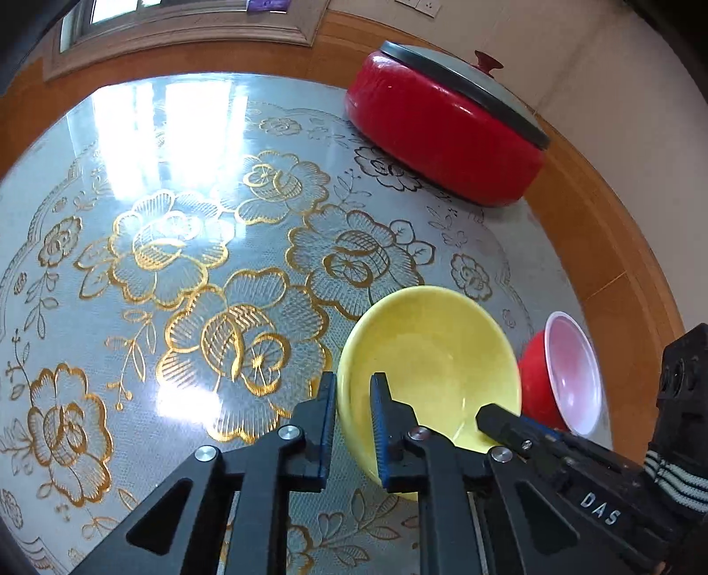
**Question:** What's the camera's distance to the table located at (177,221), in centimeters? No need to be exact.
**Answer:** Looks like 18 cm.

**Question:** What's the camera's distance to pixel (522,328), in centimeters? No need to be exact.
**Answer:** Looks like 25 cm.

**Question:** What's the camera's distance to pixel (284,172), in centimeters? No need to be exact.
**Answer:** Looks like 24 cm.

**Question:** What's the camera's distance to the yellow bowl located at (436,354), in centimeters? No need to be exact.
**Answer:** Looks like 17 cm.

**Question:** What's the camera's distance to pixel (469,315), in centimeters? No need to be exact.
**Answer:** Looks like 16 cm.

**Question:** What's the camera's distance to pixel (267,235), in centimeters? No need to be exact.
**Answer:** Looks like 20 cm.

